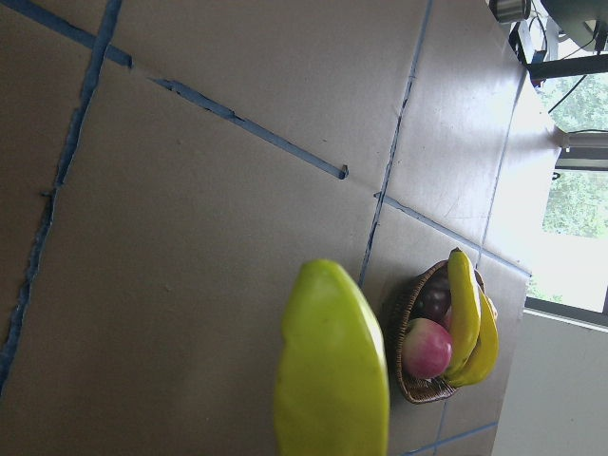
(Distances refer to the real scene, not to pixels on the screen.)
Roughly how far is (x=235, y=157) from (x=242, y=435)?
29.4 centimetres

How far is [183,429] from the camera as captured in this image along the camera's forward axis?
414 mm

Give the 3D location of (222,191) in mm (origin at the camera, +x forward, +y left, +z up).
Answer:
(409, 76, 36)

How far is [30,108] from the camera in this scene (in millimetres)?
287

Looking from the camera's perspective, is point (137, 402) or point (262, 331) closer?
point (137, 402)

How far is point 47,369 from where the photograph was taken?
316mm

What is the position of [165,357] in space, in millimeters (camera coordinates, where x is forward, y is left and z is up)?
(388, 122, -112)

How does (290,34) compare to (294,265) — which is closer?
(290,34)

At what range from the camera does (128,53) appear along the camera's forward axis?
0.33 m

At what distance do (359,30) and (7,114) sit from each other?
0.39 m

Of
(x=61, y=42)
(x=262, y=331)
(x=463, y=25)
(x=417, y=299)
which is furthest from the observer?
(x=463, y=25)

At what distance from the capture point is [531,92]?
99.9 cm

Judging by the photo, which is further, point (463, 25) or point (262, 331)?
point (463, 25)

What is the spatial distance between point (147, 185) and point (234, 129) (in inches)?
3.93

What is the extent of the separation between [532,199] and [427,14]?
67.1 centimetres

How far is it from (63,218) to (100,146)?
0.189 ft

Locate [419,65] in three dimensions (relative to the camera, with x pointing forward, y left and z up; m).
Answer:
(0.631, -0.164, 0.236)

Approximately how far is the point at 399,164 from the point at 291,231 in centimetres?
22.9

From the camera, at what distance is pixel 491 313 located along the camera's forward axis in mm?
735

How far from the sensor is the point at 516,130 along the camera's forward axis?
0.96 m

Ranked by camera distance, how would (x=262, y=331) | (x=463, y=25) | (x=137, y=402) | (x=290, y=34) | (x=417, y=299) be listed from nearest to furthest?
(x=137, y=402)
(x=290, y=34)
(x=262, y=331)
(x=417, y=299)
(x=463, y=25)

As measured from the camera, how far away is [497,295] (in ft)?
3.32

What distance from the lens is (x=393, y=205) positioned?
63.0cm
